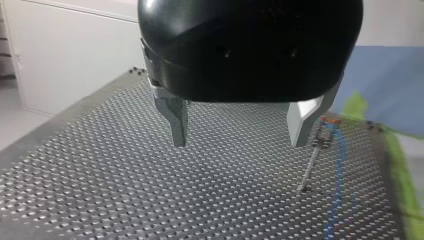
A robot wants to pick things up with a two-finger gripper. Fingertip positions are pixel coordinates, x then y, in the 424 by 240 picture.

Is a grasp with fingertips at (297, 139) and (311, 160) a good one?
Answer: No

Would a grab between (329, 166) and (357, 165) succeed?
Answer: No

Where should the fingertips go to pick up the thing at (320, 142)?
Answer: [[307, 149], [324, 149]]

